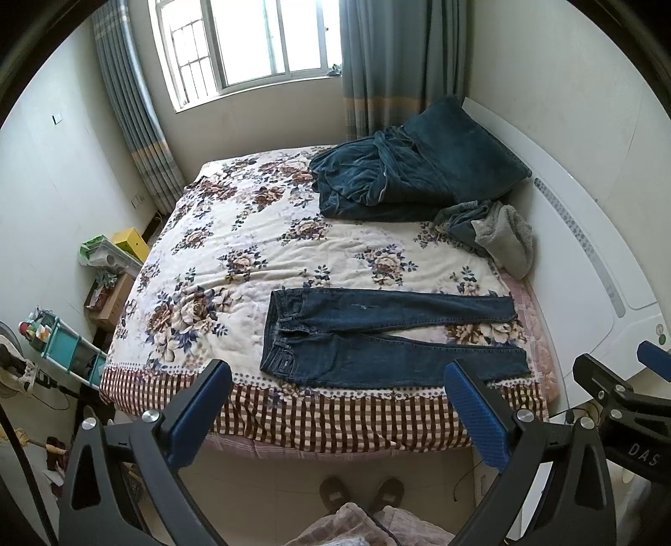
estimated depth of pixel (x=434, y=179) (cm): 115.9
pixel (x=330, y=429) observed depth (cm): 68.8
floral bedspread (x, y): (x=252, y=252)
